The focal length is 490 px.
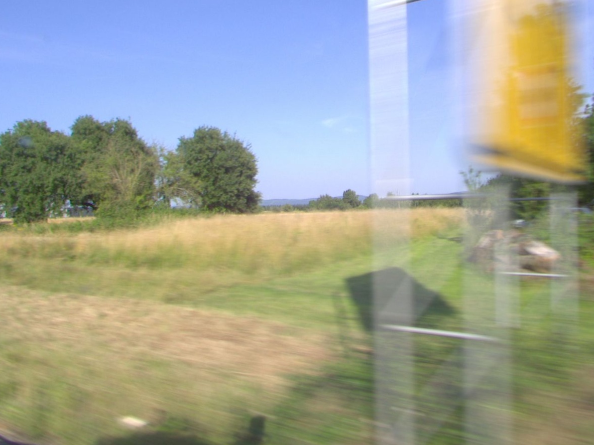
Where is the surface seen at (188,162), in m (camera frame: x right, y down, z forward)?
(-10.11, -5.41, 47.01)

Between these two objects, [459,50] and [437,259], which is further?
[437,259]

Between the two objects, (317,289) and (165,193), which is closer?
(317,289)

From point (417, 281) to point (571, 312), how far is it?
4.33 m

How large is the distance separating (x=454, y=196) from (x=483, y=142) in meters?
0.44

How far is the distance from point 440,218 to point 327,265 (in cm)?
2102

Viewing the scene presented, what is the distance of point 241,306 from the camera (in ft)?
29.7

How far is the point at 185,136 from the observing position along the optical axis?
4755 centimetres

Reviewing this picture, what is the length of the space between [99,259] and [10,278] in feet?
8.18

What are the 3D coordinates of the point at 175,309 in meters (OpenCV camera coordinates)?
(-2.07, 1.43, 8.65)

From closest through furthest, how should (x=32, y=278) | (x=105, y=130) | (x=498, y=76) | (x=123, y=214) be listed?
(x=498, y=76)
(x=32, y=278)
(x=123, y=214)
(x=105, y=130)

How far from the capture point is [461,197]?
7.78ft

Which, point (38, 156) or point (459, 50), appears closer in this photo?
point (459, 50)

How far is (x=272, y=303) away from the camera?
908 centimetres

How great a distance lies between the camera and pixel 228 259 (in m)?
12.9

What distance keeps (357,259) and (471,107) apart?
14371 mm

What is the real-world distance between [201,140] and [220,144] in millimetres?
1910

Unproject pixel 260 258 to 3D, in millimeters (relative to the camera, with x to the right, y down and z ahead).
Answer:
(-895, 863, 12550)

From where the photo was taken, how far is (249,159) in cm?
5046

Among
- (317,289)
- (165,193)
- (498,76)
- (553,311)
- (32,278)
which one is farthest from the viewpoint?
(165,193)

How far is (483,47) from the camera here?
2.02 metres

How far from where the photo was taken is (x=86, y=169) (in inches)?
1772

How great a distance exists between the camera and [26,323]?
297 inches
